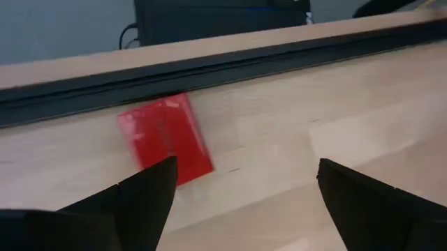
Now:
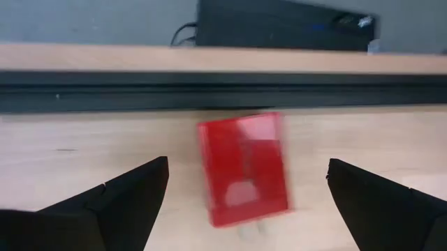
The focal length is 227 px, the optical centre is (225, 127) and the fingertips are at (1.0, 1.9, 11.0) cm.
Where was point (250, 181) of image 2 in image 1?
[173, 155]
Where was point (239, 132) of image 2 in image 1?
[155, 116]
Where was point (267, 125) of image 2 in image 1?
[177, 106]
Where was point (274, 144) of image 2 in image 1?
[185, 121]
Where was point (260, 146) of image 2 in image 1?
[175, 125]
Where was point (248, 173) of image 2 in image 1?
[169, 149]
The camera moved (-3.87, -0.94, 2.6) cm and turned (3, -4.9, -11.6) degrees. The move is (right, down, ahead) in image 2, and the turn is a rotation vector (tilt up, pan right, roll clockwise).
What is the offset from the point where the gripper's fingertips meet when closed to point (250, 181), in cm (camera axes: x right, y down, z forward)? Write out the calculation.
In image 1: (173, 155)
Lens distortion: small
Without the rotation = (173, 155) rotated by (-3, 4.9, 11.6) degrees = (187, 157)
Parallax in x = 187 − 250 = -63 px
Pixels from centre = 187 − 225 = -38 px
Depth = (focal length × move right − pixels from centre × move ahead) ÷ parallax = (227 × (-3.87) − (-38) × 2.6) ÷ (-63) = (-878.49 − (-98.8)) ÷ (-63) = -779.69 ÷ (-63) = 12.4 cm
Right of the camera = (x − centre x) × depth ÷ focal length = (250 − 225) × 12.4 ÷ 227 = 1.4 cm
Down from the camera = (y − centre y) × depth ÷ focal length = (181 − 127) × 12.4 ÷ 227 = 2.9 cm
Offset = (right, down, depth) − fingertips = (1.4, 2.9, 12.4) − (1.0, 1.9, 11.0) = (0.4, 1.0, 1.4) cm
Is that point where the fingertips would close? maybe
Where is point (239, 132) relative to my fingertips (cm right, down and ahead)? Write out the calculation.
In image 1: (155, 116)
Lens distortion: small
Without the rotation = (155, 116) rotated by (-3, 4.9, 11.6) degrees = (178, 116)
Parallax in x = 178 − 239 = -61 px
Pixels from centre = 178 − 225 = -47 px
Depth = (focal length × move right − pixels from centre × move ahead) ÷ parallax = (227 × (-3.87) − (-47) × 2.6) ÷ (-61) = (-878.49 − (-122.2)) ÷ (-61) = -756.29 ÷ (-61) = 12.4 cm
Right of the camera = (x − centre x) × depth ÷ focal length = (239 − 225) × 12.4 ÷ 227 = 0.8 cm
Down from the camera = (y − centre y) × depth ÷ focal length = (132 − 127) × 12.4 ÷ 227 = 0.3 cm
Offset = (right, down, depth) − fingertips = (0.8, 0.3, 12.4) − (1.0, 1.9, 11.0) = (-0.2, -1.6, 1.4) cm
Is that point where the fingertips would close? no
